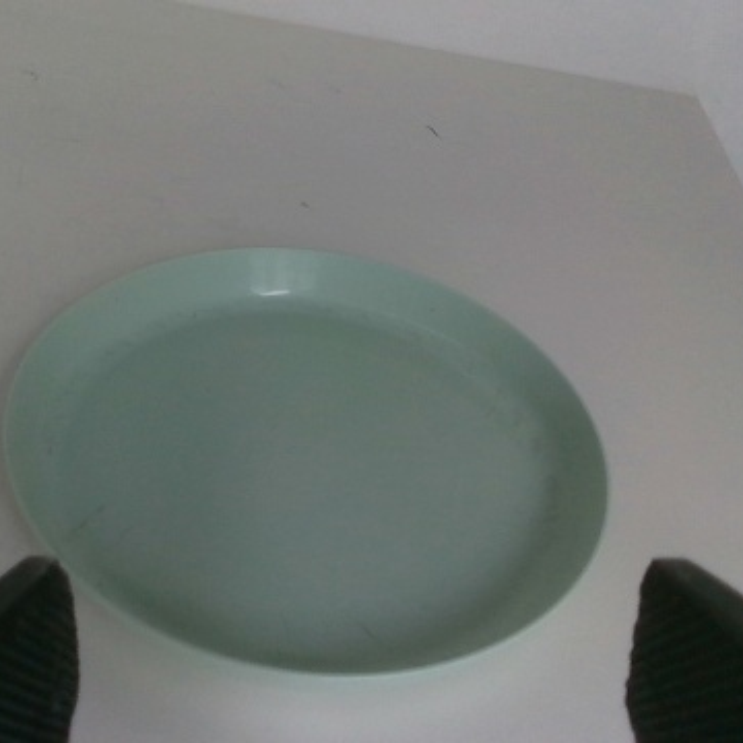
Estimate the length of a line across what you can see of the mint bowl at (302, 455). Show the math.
Actual size ~ 19.0 cm
Edge pixels: (7, 418), (608, 504)
Apparent size = sqrt((608 - 7)**2 + (504 - 418)**2) = 607 px
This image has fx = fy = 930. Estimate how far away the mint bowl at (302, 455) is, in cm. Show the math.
Depth = focal length * actual size / apparent size = 930 * 19.0 / 607 = 29.1 cm
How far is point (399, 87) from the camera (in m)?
0.54
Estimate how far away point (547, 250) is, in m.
0.44
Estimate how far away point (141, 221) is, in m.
0.40
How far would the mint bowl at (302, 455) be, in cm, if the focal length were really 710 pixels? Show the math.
Depth = focal length * actual size / apparent size = 710 * 19.0 / 607 = 22.2 cm
